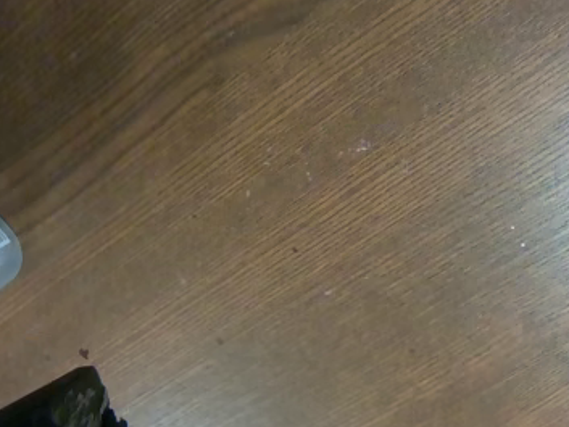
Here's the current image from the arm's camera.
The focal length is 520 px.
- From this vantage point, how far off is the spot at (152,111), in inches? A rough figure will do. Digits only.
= 10
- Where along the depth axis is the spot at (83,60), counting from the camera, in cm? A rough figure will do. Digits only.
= 24
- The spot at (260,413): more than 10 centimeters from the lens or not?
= yes
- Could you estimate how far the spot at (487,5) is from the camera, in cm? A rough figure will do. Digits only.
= 21
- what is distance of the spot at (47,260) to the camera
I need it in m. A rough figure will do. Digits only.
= 0.27
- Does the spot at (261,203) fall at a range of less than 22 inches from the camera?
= yes
